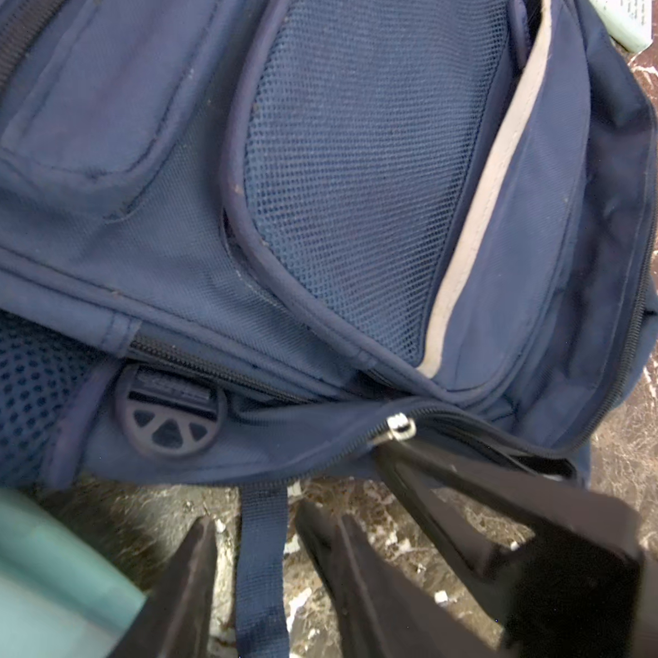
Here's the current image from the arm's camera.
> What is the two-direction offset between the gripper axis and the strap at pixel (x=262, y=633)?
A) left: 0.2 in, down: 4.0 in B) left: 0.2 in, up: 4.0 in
A
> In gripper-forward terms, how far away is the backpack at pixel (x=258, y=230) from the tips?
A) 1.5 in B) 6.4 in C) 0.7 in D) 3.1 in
A
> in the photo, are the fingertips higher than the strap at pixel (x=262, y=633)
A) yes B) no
A
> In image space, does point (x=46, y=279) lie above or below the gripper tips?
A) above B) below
A
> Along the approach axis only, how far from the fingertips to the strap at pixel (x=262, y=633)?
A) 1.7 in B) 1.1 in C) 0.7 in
B
